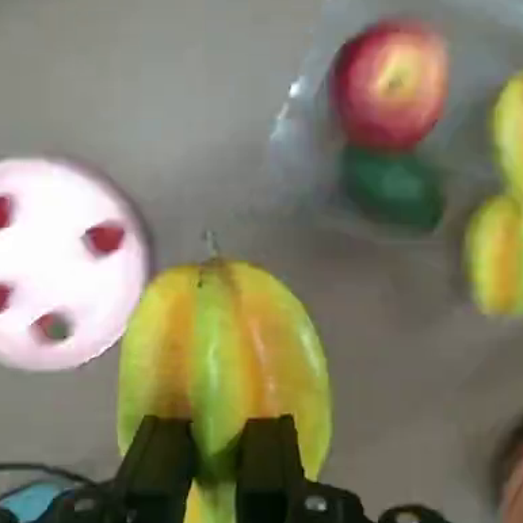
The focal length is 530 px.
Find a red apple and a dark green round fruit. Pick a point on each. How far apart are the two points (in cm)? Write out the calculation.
Red apple: pixel (390, 71), depth ≈ 31.4 cm
Dark green round fruit: pixel (393, 189), depth ≈ 41.1 cm
Gap in the image plane ≈ 6.2 cm
Depth gap = 41.1 - 31.4 = 9.7 cm
Distance = √(gap in the image plane² + depth gap²) = √(6.2² + 9.7²) = 11.5 cm
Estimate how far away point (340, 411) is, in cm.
55.3
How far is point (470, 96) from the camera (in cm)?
47.0
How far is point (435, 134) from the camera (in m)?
0.478
